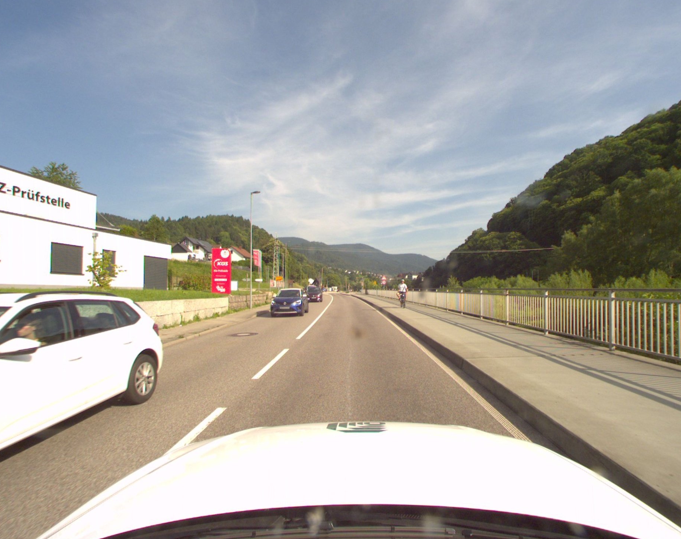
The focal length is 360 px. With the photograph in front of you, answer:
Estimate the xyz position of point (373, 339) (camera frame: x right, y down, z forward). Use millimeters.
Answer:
(965, 2029, 10361)

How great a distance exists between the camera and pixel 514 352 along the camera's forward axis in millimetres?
6832

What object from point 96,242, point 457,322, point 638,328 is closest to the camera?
point 638,328

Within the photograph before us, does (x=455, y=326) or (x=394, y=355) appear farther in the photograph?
(x=455, y=326)

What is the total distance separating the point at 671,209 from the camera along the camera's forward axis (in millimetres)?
68405

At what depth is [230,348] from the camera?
935 centimetres

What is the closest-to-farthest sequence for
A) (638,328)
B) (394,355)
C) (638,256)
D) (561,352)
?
1. (638,328)
2. (561,352)
3. (394,355)
4. (638,256)

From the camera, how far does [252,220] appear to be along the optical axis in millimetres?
25798

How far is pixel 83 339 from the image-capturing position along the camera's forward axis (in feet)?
12.7

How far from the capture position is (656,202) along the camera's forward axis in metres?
68.8

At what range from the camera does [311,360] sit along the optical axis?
24.7ft

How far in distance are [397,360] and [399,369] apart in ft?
2.34

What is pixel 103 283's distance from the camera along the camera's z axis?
1637 centimetres

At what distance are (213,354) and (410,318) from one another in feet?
27.8

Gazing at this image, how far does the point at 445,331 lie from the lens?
10.4 metres

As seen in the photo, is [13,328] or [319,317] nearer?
[13,328]

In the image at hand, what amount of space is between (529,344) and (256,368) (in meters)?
5.85

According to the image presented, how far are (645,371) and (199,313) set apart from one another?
639 inches

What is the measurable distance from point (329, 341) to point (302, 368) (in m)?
3.43

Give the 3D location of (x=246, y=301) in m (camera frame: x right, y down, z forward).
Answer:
(-6.57, 2.19, 25.22)

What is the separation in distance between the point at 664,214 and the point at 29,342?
3737 inches

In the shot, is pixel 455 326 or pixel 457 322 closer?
pixel 455 326

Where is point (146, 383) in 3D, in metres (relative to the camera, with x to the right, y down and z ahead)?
(-2.78, 1.60, 5.16)
